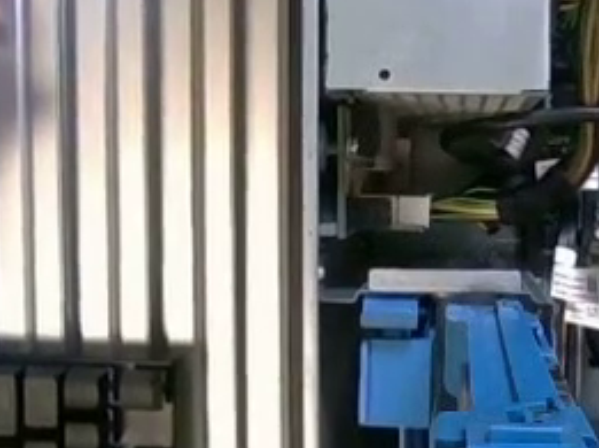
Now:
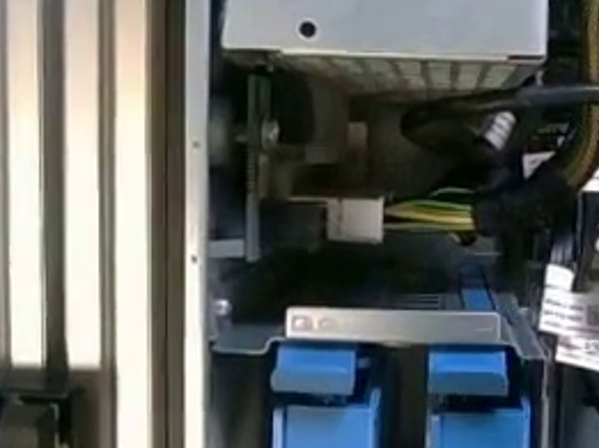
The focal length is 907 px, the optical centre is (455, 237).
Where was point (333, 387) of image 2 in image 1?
[404, 324]
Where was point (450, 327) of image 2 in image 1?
[484, 282]
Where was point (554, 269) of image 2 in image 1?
[561, 250]
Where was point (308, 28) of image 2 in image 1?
[385, 74]
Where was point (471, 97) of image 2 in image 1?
[494, 118]
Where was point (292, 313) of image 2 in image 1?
[373, 273]
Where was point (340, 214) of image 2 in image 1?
[399, 207]
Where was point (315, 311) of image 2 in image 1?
[389, 271]
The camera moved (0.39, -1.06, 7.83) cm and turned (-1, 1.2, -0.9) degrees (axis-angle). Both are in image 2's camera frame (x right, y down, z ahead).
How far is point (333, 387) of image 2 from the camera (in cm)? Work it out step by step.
Same point in image 1: (404, 324)
Lens distortion: small
With the camera's turn undone = (404, 324) rotated by (1, -1.2, 0.9) degrees = (384, 307)
Shift in y = 307 − 387 = -80 px
Pixels from centre = 307 − 237 = 70 px
Depth = (focal length × move down − pixels from centre × move ahead) / shift = (907 × (-1.06) − 70 × 7.83) / (-80) = (-961.42 − 548.1) / (-80) = -1509.52 / (-80) = 18.9 cm
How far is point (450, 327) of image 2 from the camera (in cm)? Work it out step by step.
Same point in image 1: (484, 282)
Lens distortion: small
With the camera's turn undone = (484, 282) rotated by (1, -1.2, 0.9) degrees = (464, 266)
Shift in y = 266 − 327 = -61 px
Pixels from centre = 266 − 237 = 29 px
Depth = (focal length × move down − pixels from centre × move ahead) / shift = (907 × (-1.06) − 29 × 7.83) / (-61) = (-961.42 − 227.07) / (-61) = -1188.49 / (-61) = 19.5 cm
